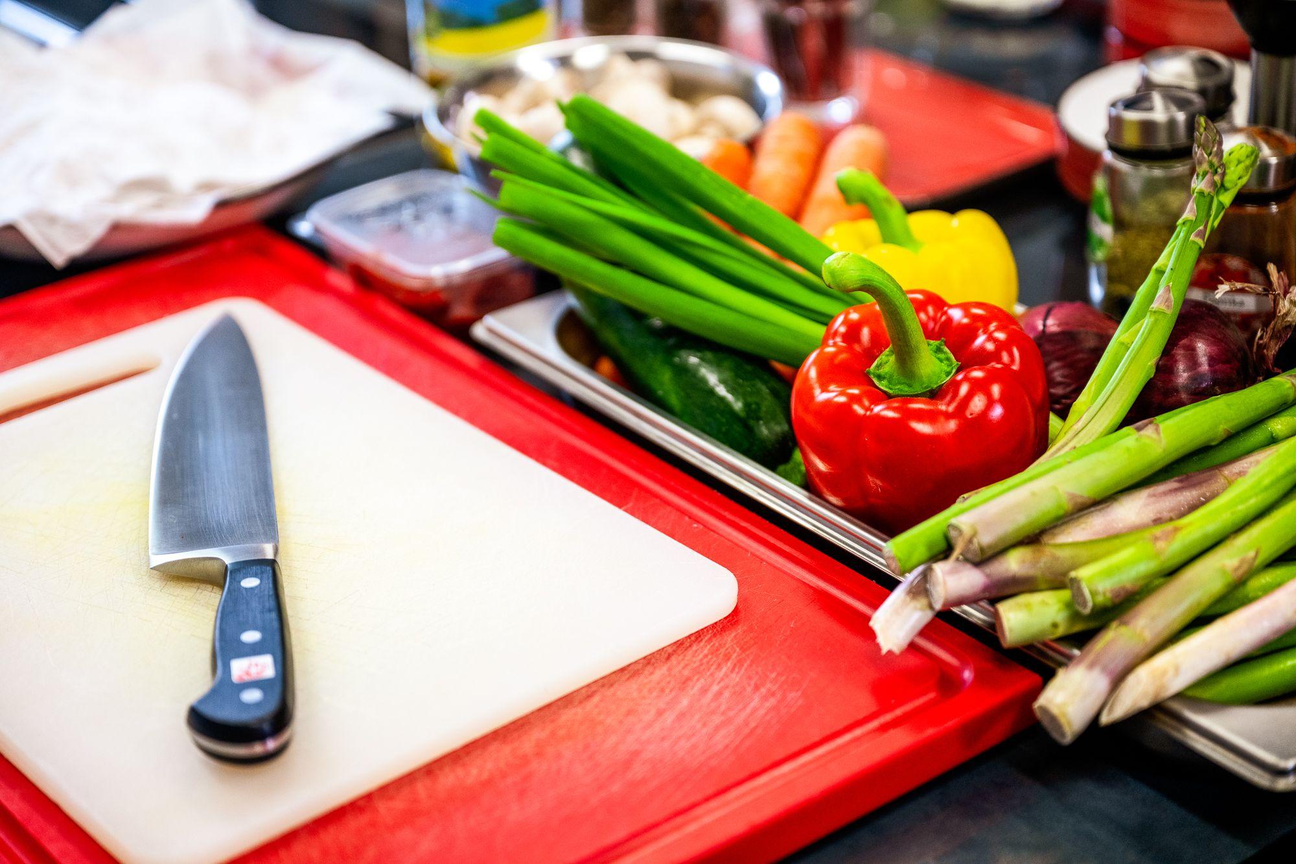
Which one's further back, the stainless steel bowl at pixel (588, 58) or the red bell pepper at pixel (914, 400)? the stainless steel bowl
Find the distance between the green onion at pixel (654, 296) and the camera. In centimeters, please. around 85 cm
What depth does the camera see the bowl of mushrooms at pixel (615, 81) at? In centimeters, please. around 111 cm
Depth of the chef's knife at pixel (227, 537) from the viewer? In centimeters, please. around 75 cm
Camera-to-asparagus spear at pixel (1166, 296) range? In centimeters, please. around 72 cm
From the camera's point of view, which is nearer: the spot at pixel (725, 734) or the spot at pixel (524, 186)? the spot at pixel (725, 734)
